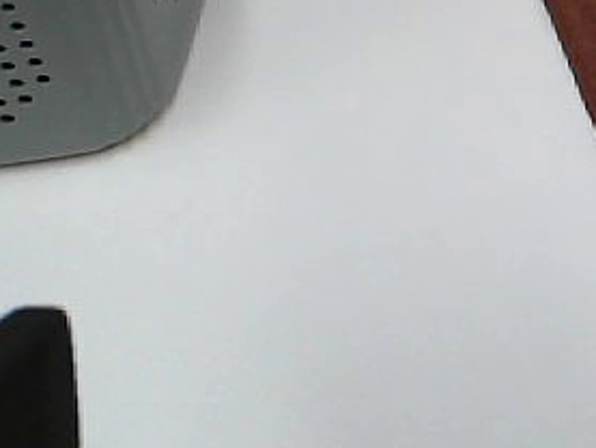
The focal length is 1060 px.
- At what distance from the camera does the spot at pixel (x=91, y=257) appear?
- 44.5 centimeters
- For this image, determine the depth of the spot at pixel (x=416, y=162).
- 45.2 centimeters
- Tell me the distance from the camera to the spot at pixel (x=82, y=14).
- 40.4 centimeters
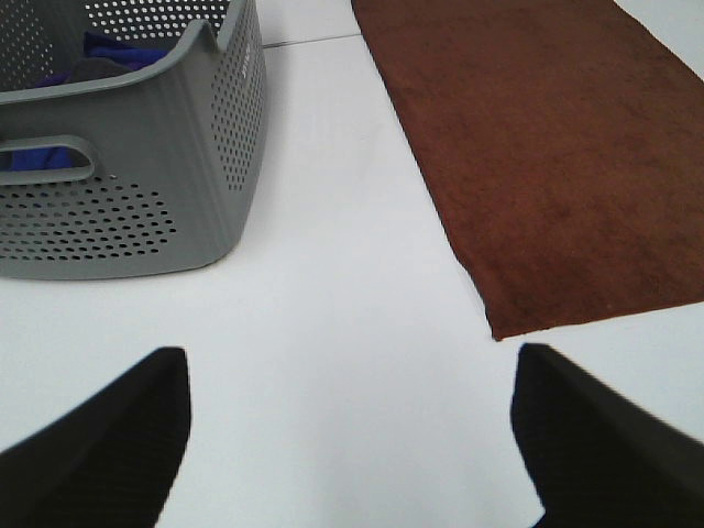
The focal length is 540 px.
- At what distance from the camera does the spot at pixel (x=263, y=213) appear?
- 50.6 centimeters
- For this image, determine the depth of the spot at pixel (x=333, y=334).
- 41.6 centimeters
- Tell me the distance from the camera to the spot at pixel (x=254, y=485).
- 34.8 centimeters
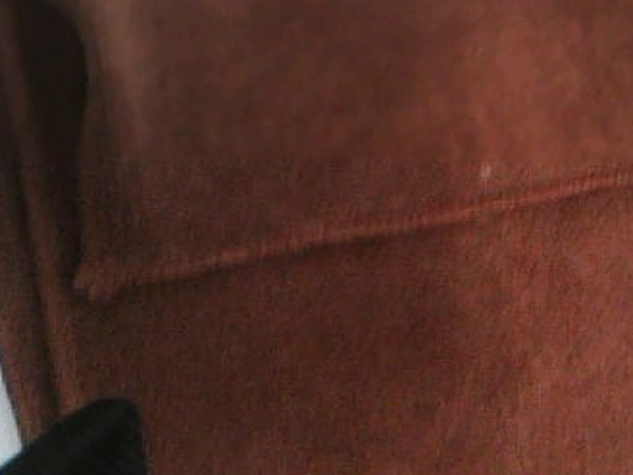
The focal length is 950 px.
- At what distance from the camera does the spot at pixel (x=531, y=212) appear?
- 24.1 centimeters
- For this image, determine the depth of the spot at pixel (x=131, y=375).
- 19.7 centimeters
- Tell me the distance from the camera to the spot at pixel (x=324, y=410).
- 21.2 centimeters
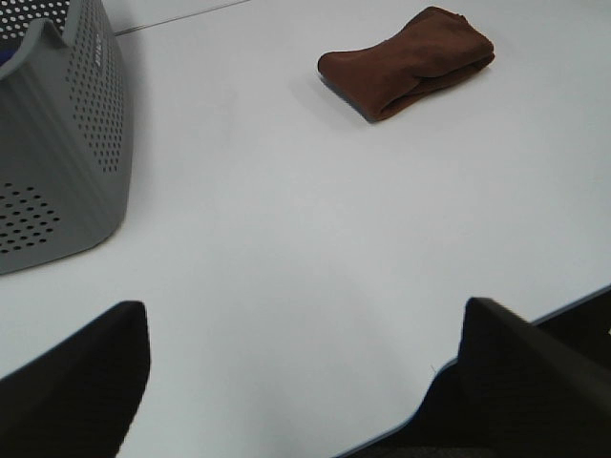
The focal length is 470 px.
- At what distance from the camera does the spot at pixel (x=168, y=182) appear?
- 48.4 centimeters
- For this image, determine the depth of the spot at pixel (x=34, y=255).
- 41.2 centimeters
- Tell me the distance from the camera to the spot at pixel (x=70, y=395).
- 8.3 centimeters
